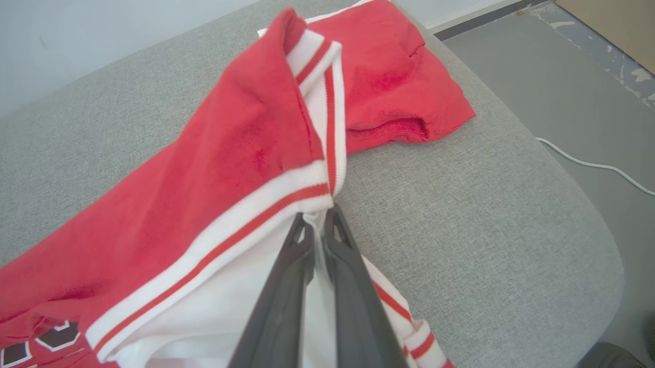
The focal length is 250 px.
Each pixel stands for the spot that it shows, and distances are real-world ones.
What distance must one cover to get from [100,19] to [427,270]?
0.577 meters

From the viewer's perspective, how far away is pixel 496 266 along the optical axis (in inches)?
7.41

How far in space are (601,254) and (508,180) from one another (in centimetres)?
9.1

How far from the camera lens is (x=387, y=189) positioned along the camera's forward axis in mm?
213

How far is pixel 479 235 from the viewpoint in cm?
19.7

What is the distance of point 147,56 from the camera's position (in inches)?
11.87

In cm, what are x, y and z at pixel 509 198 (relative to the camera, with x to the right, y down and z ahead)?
(15.2, -0.3, 20.7)

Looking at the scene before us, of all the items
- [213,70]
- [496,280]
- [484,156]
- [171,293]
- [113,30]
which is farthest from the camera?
[113,30]

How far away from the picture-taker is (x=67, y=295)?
16.9cm

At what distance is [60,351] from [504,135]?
401 millimetres

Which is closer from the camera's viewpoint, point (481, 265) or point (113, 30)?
point (481, 265)

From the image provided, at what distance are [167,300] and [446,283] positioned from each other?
7.56 inches

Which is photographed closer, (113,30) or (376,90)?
(376,90)

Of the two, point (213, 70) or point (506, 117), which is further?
point (213, 70)

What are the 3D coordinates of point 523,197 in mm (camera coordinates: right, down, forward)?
(164, -4, 207)

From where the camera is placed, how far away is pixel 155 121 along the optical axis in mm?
247

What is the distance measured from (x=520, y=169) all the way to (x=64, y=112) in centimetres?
46.7

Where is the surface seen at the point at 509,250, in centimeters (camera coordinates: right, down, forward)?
(14.1, 3.8, 19.2)

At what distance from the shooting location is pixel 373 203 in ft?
0.683

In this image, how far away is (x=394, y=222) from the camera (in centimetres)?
20.2

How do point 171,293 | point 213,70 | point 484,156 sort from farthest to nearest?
point 213,70, point 484,156, point 171,293

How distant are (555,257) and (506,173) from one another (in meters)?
0.076

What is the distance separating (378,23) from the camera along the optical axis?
0.835 feet
